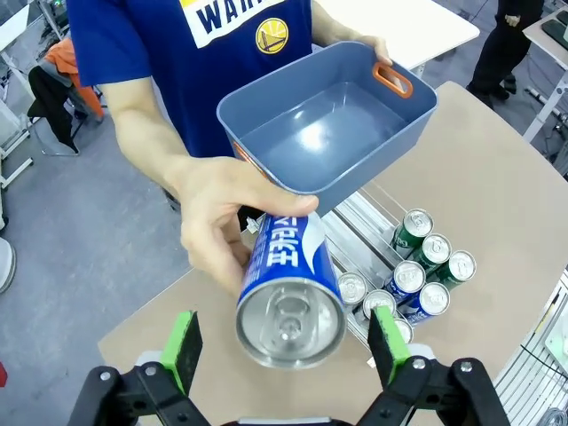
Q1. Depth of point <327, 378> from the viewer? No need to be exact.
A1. approximately 53 cm

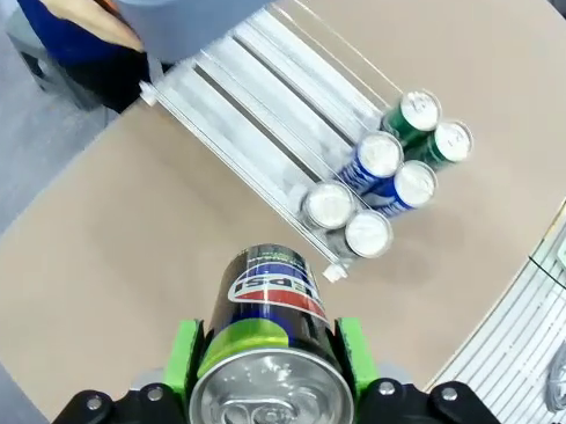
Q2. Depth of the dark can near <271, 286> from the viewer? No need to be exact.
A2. approximately 15 cm

